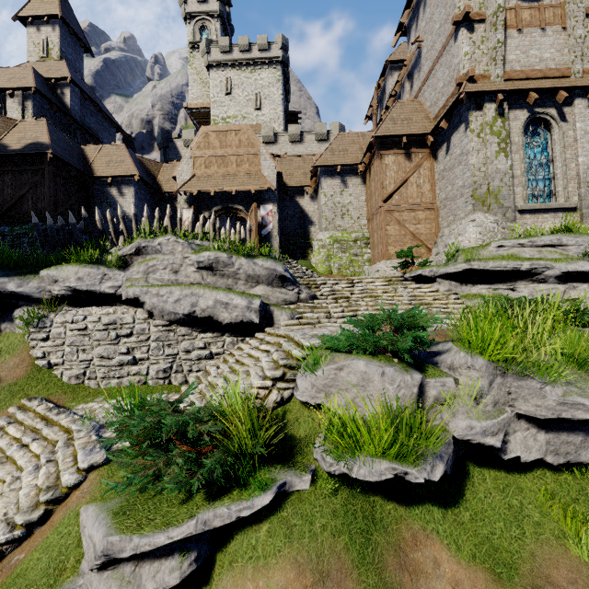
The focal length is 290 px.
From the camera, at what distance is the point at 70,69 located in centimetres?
2394

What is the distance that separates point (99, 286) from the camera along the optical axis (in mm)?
10250

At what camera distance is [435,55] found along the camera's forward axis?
15469 millimetres

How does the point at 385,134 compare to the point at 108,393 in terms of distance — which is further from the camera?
the point at 385,134

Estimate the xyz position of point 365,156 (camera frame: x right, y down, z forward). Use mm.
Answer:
(4129, -7964, 17047)

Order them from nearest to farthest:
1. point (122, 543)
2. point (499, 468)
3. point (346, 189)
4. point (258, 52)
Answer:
1. point (122, 543)
2. point (499, 468)
3. point (346, 189)
4. point (258, 52)

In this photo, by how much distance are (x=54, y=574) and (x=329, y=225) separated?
58.2ft

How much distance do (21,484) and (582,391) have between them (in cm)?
1023

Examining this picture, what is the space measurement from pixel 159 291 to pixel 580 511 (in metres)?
11.1

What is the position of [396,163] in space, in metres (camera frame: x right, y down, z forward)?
(5.46, -7.04, 15.82)

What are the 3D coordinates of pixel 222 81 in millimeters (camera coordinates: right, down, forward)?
(-9751, -28757, 39750)

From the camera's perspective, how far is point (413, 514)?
457 centimetres

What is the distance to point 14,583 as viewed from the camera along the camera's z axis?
4152mm

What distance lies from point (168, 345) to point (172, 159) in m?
30.8

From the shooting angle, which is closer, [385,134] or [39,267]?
[39,267]

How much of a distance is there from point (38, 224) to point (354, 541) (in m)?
15.5

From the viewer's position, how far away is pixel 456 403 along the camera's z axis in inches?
187

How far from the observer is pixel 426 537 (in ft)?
14.3

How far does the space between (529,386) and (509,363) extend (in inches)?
16.9

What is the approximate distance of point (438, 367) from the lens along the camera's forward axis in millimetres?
5387

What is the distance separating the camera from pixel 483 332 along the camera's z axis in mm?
5215

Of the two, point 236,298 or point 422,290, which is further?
point 422,290

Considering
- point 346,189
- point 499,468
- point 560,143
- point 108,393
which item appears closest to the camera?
point 499,468
